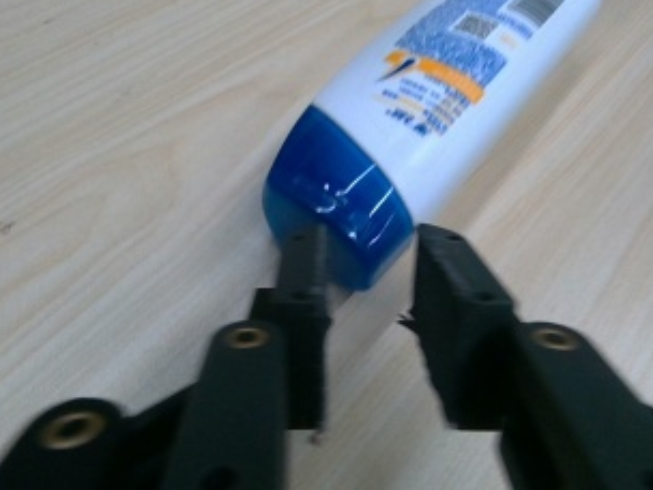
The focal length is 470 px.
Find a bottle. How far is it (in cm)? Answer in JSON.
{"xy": [396, 132], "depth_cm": 13.7}
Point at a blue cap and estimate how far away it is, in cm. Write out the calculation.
Location: (329, 188)
Endpoints: (277, 156), (395, 257)
Size in the image = sqrt((395 - 277)^2 + (257 - 156)^2) = 155 px
Real size: about 4.5 cm
Distance from the camera = focal length * real size / size in the image = 470 * 4.5 / 155 = 13.6 cm
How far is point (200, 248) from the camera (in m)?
0.154
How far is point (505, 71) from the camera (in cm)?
15.6
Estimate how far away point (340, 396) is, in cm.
13.5
